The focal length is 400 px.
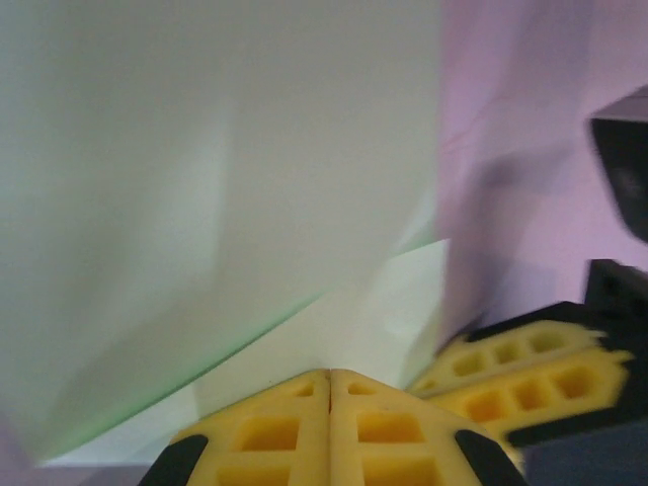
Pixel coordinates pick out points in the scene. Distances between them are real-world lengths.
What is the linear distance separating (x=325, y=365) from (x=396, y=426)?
0.029m

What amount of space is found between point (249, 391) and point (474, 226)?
0.095 metres

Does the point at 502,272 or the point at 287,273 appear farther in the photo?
the point at 502,272

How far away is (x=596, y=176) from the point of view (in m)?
0.237

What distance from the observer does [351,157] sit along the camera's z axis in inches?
3.50

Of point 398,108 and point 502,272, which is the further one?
point 502,272

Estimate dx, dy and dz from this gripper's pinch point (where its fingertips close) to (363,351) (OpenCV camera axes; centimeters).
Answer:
(0.9, -0.5, 1.4)

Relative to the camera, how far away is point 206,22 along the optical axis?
6.1cm

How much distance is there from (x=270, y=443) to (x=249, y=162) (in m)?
0.051

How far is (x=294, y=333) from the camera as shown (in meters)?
0.088

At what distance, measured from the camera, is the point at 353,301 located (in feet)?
0.329

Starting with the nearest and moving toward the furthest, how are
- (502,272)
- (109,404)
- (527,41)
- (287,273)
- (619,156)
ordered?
(109,404)
(287,273)
(619,156)
(527,41)
(502,272)

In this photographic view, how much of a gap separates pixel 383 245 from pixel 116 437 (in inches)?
2.77

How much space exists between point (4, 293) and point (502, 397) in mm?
113

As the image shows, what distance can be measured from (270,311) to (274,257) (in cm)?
1.1

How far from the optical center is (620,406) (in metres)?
0.092

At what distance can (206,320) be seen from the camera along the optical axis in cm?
7.2

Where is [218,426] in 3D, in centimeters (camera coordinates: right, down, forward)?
(-1.8, 3.1, 6.6)

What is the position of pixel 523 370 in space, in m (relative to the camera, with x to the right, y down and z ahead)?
(0.057, 0.036, 0.112)

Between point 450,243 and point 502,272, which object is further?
point 502,272

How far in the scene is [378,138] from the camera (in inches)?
3.68

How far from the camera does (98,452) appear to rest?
6.3 centimetres

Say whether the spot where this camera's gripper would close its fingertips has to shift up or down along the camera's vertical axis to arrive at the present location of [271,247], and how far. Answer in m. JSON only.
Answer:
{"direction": "up", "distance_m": 0.034}

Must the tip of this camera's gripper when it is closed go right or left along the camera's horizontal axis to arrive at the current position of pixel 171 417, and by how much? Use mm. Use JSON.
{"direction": "left", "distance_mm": 29}

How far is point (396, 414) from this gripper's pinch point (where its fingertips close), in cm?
2.6

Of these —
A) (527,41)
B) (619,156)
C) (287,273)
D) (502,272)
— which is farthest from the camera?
(502,272)

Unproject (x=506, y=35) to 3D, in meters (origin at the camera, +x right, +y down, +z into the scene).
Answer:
(0.058, -0.066, 0.125)
